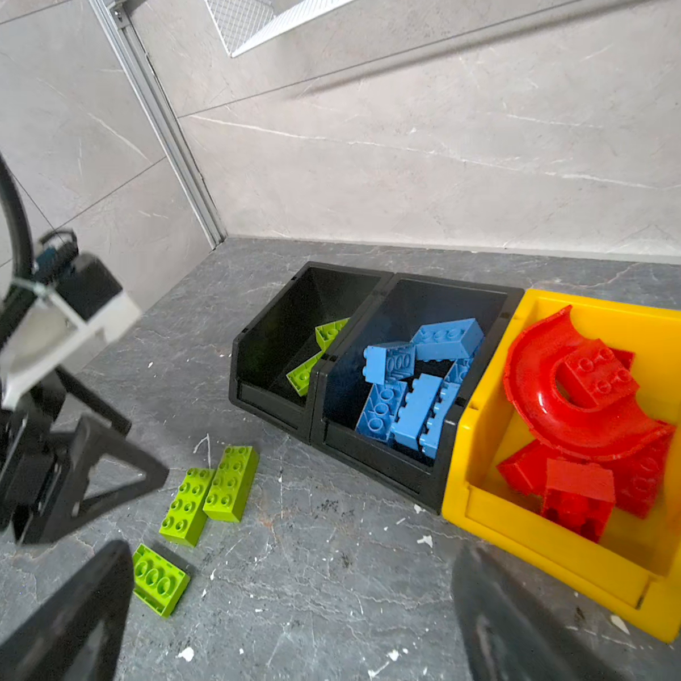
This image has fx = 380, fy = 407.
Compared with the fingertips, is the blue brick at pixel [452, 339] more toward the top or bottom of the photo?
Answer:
Top.
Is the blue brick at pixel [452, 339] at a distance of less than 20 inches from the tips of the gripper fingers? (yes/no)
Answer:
Yes.
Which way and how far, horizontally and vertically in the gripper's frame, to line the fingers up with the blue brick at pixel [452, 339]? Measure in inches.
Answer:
Right: 6.0 inches, then down: 2.8 inches.
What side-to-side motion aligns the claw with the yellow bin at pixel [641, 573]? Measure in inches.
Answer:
Right: 7.3 inches.
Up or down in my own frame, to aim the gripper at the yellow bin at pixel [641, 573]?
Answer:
Down.
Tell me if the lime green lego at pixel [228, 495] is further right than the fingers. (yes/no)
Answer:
No.
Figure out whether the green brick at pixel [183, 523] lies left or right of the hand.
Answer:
Left.
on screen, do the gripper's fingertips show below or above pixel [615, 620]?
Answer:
Above.
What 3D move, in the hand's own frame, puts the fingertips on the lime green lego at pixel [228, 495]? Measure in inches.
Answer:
Left: 2.2 inches, then down: 7.4 inches, then forward: 7.5 inches.
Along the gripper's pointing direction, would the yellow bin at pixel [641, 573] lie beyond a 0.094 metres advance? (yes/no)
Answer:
No.
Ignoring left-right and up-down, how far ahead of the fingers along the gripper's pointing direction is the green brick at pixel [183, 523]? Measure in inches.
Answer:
6.9 inches.
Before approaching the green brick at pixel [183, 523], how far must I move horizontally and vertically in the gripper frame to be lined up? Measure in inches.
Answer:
Left: 3.8 inches, then down: 8.0 inches.
